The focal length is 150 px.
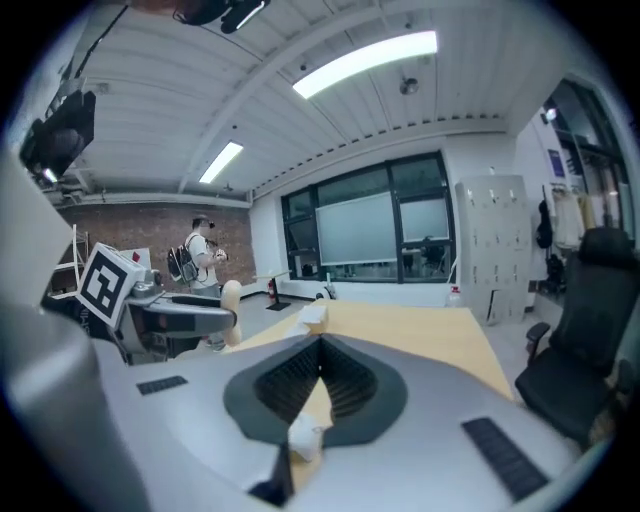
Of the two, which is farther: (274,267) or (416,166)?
(274,267)

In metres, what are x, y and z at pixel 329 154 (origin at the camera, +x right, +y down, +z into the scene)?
(0.137, -1.932, 2.452)

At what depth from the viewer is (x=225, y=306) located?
0.570 ft

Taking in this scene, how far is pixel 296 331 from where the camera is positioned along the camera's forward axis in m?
0.651

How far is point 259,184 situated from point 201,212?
1556 millimetres

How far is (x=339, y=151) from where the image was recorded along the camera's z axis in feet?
7.703

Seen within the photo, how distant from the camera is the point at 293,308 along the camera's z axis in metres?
2.901

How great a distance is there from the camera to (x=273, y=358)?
0.069 metres

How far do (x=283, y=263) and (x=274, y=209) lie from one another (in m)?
1.340

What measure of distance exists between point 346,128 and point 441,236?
226.1 centimetres

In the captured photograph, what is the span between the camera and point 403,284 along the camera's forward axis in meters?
2.501

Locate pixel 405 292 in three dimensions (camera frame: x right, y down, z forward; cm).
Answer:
(143.3, 57.2, 237.2)

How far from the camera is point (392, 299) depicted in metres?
2.490

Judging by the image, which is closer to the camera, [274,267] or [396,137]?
[396,137]

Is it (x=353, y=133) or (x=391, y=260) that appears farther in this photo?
(x=391, y=260)

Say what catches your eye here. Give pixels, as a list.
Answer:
- soap [230, 299]

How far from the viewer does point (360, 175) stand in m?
2.670

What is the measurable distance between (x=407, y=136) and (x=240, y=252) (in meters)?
4.383
